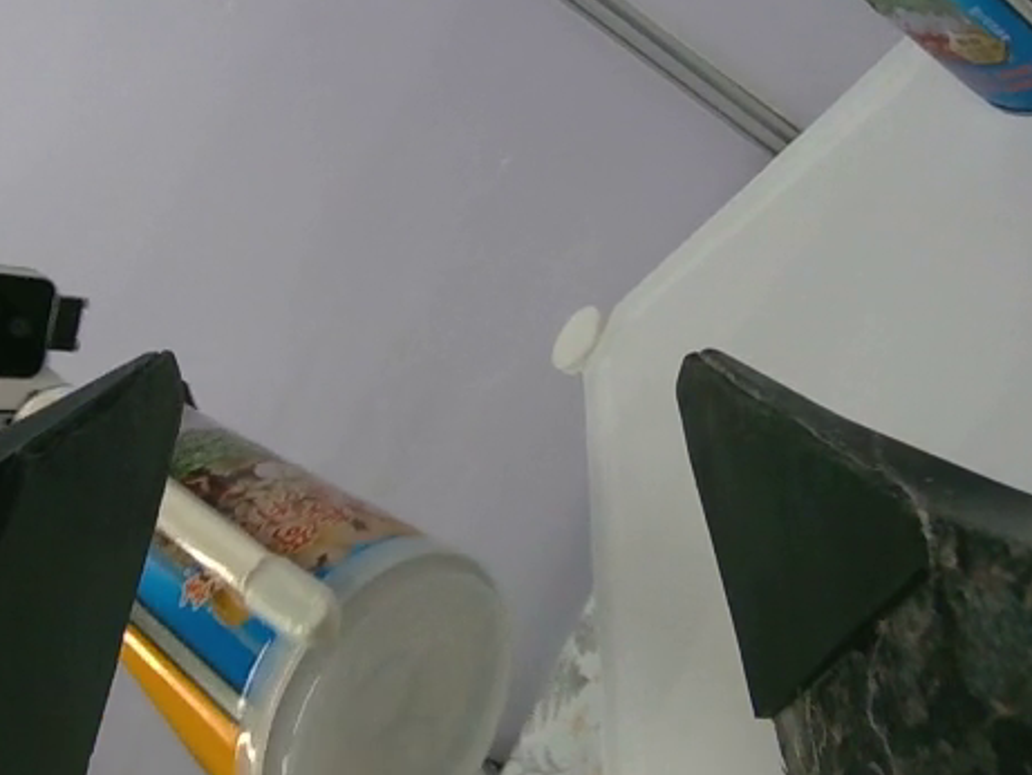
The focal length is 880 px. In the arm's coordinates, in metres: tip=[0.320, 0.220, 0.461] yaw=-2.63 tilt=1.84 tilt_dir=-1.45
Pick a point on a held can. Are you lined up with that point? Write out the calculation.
Held can: pixel (406, 670)
Going straight down, the gripper lands at: (1019, 727)
Gap right in the picture: about -0.055 m
Gap up in the picture: about -0.007 m (measured parallel to the ground, though from here the point appears above the landing spot)
Picture right, in the arm's axes = (cos(yaw), sin(yaw)) = (cos(-2.63), sin(-2.63)) = (-0.872, -0.490)
Picture up, in the arm's axes = (-sin(yaw), cos(yaw)) = (0.490, -0.872)
Move = gap right * picture right + gap up * picture up = -0.055 * (-0.872, -0.490) + (-0.007) * (0.490, -0.872) = (0.045, 0.033) m
New position = tip + move = (0.320, 0.220) + (0.045, 0.033) = (0.365, 0.253) m
Length of the move = sqrt(0.045^2 + 0.033^2) = 0.056 m
Lined up (within 0.02 m)? 0.056 >= 0.02, so no
